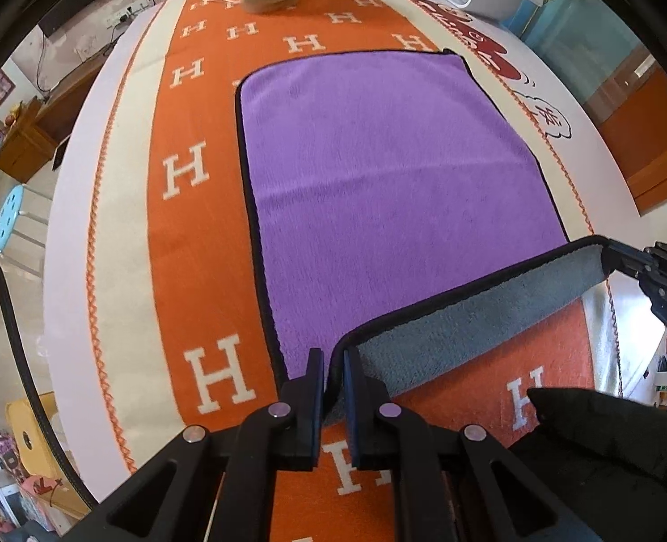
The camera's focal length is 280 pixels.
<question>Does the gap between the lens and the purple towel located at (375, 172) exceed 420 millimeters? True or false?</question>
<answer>False.</answer>
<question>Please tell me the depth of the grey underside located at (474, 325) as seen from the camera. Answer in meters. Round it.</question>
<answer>~0.14 meters.</answer>
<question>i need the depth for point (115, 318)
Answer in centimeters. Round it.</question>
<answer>~17 centimeters.</answer>
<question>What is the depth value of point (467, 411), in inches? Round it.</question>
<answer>~7 inches.</answer>
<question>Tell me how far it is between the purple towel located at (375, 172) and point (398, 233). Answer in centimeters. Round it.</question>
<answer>~5 centimeters.</answer>
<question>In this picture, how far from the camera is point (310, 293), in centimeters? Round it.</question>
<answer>~18 centimeters.</answer>
